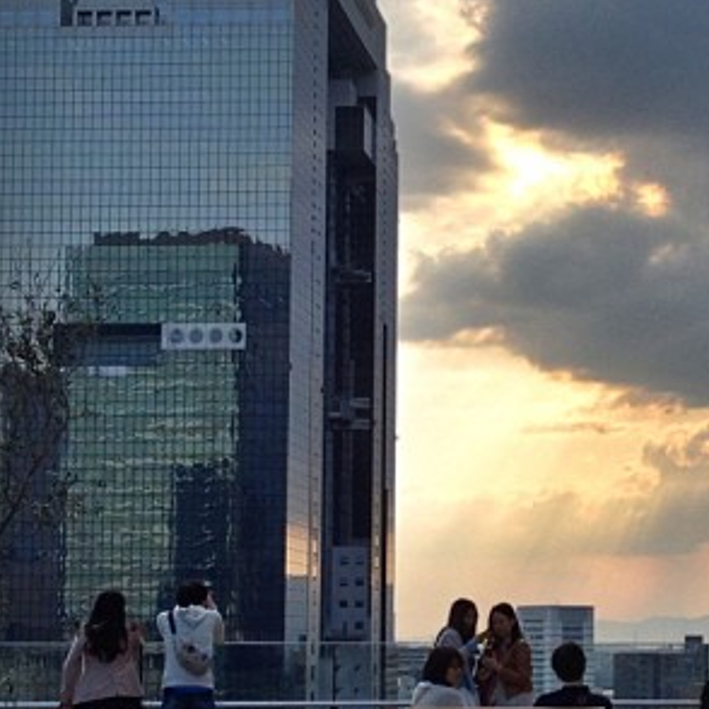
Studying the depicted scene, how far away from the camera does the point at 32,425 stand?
43.4 feet

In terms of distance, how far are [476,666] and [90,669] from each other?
8.98 ft

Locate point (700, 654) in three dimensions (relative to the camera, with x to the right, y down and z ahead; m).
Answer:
(2.91, 2.52, 17.93)

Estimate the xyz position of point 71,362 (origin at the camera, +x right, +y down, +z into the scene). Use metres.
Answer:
(-1.81, 0.05, 13.76)

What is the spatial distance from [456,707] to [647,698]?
11.6 ft

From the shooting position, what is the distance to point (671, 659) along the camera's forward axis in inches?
699

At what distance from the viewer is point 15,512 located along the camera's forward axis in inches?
486

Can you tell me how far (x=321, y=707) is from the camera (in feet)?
55.2

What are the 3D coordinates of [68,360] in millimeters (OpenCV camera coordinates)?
(-1816, 38, 13662)

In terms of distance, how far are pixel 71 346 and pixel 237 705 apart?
16.0ft

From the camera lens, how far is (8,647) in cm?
1857

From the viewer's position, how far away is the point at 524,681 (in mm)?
15080

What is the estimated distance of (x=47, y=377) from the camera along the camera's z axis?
13135 millimetres

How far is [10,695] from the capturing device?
17.5 m

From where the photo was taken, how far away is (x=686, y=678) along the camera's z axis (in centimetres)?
1766
